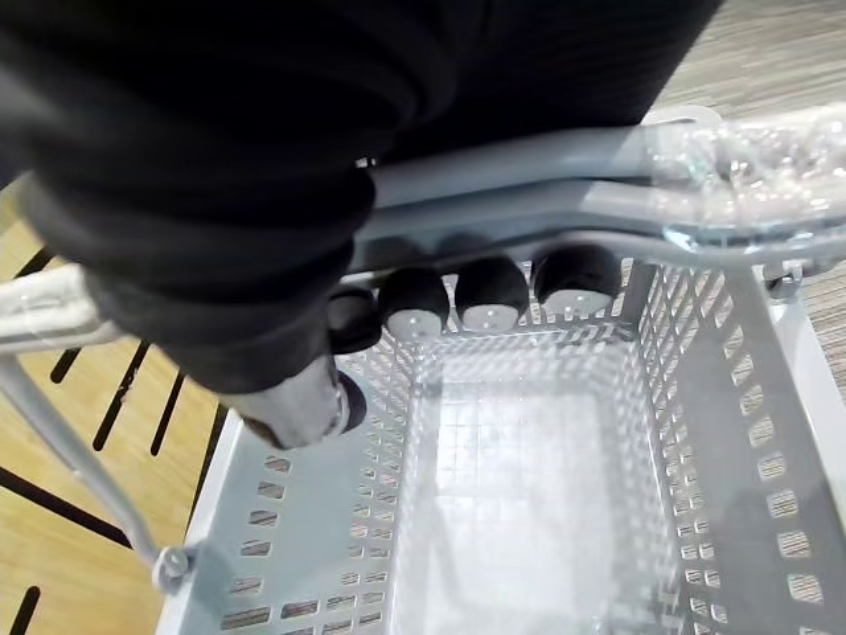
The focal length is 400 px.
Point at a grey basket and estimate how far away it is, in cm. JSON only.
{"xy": [606, 472], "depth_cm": 32.9}
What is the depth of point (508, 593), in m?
0.313
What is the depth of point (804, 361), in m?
0.142
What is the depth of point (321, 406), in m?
0.090
